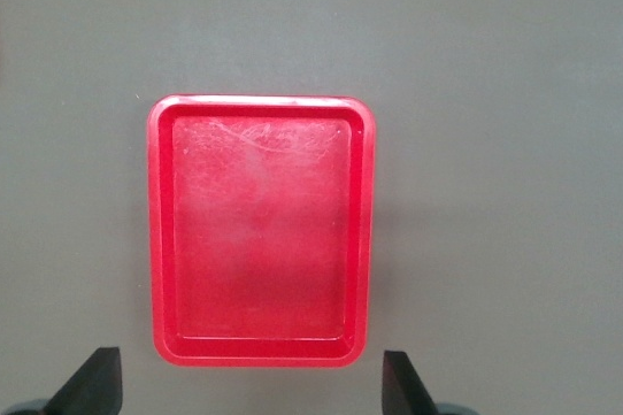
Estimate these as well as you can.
**Teleop question: on the wrist feed, do I drive up or down to aim at the plain red tray at (261,179)?
1: up 2: down**
1

**What forward advance puts the fingertips level with the plain red tray at (261,179)?
1: 39 cm 2: 15 cm 3: 24 cm**
1

